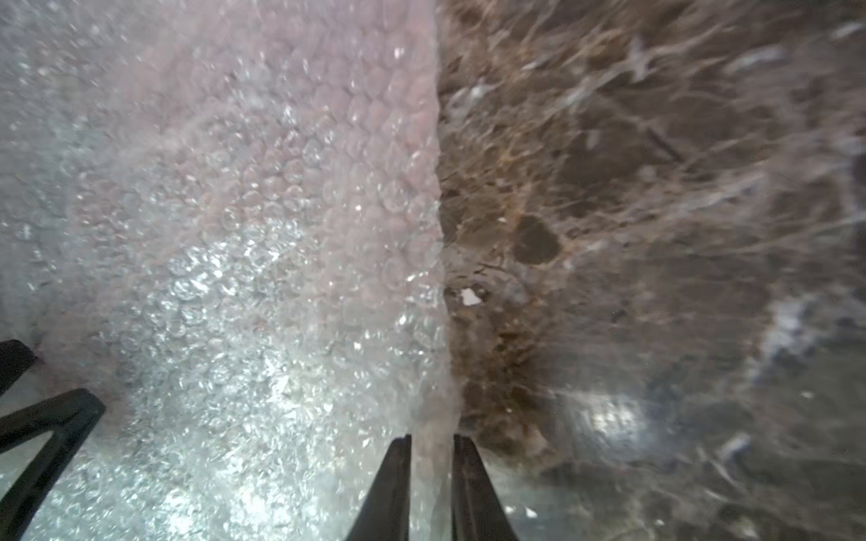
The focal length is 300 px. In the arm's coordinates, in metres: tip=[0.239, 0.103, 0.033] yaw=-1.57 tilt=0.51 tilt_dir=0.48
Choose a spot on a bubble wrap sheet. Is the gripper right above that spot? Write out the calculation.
Bubble wrap sheet: at (220, 231)
Going straight down, the gripper lands at: (446, 415)
Offset right in the picture ≈ -0.105 m
Offset up in the picture ≈ 0.068 m
Picture right, in the arm's axes = (cos(yaw), sin(yaw)) = (cos(-1.57), sin(-1.57)) = (0.001, -1.000)
Picture up, in the arm's axes = (-sin(yaw), cos(yaw)) = (1.000, 0.001)
Move = offset right · picture right + offset up · picture up = -0.105 · (0.001, -1.000) + 0.068 · (1.000, 0.001) = (0.068, 0.105) m
Goal = tip + move = (0.239, 0.103) + (0.068, 0.105) = (0.307, 0.208) m
Distance to move = √(0.068² + 0.105²) = 0.125 m
Lined up (within 0.02 m)? 0.125 ≥ 0.02, so no
